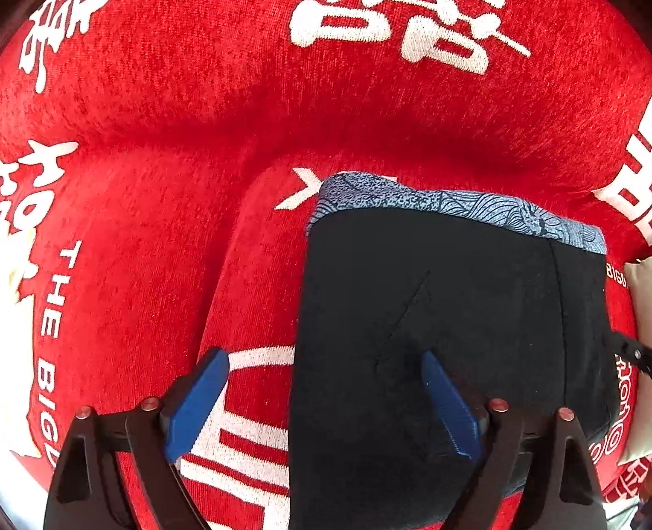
camera range to the red plush cover at (151, 198) (cm)	21
the black pants at (429, 293) camera depth (cm)	12
the spot at (356, 147) range from camera (cm)	22
depth at the spot at (204, 454) (cm)	15
the red plush cover at (151, 198) to the spot at (113, 227) dist (cm)	5
direct distance the black pants at (429, 293)–the spot at (456, 241) (cm)	3
the spot at (456, 241) camera depth (cm)	13
lens-to-spot at (256, 285) distance (cm)	20
